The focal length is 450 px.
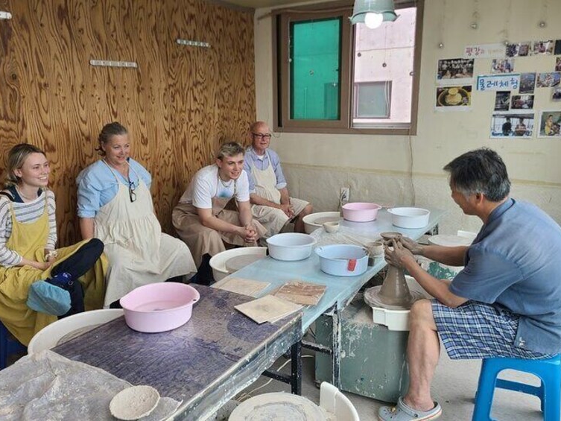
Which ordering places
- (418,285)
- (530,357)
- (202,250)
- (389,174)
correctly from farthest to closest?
(389,174) > (202,250) > (418,285) > (530,357)

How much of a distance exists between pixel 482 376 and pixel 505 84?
2.33 meters

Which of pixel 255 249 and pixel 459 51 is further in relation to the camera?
pixel 459 51

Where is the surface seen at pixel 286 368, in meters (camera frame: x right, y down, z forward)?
(0.03, 0.83, 2.37)

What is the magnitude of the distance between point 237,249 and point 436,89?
2.15 meters

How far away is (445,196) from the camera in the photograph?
3.68 m

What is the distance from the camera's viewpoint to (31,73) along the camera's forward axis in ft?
8.79

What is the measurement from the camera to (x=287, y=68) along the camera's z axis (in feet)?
14.0

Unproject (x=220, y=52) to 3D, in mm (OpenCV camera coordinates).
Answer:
(-534, -1398, 3983)

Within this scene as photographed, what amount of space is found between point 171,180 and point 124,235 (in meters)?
0.99

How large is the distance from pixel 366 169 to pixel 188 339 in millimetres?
2935

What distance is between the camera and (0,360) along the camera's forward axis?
95.6 inches

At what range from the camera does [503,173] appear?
5.66 ft

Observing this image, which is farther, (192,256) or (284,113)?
(284,113)

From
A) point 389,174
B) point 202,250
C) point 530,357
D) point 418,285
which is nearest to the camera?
point 530,357

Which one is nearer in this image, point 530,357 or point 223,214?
point 530,357

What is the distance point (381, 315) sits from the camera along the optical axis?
6.42ft

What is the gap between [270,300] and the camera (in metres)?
1.62

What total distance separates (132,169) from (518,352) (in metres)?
2.36

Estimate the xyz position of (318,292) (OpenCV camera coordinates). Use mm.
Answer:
(149, 321, 1757)

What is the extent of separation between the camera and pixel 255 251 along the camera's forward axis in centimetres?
255

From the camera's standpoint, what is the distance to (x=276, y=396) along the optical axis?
1.37 meters

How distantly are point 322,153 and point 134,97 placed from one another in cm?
175
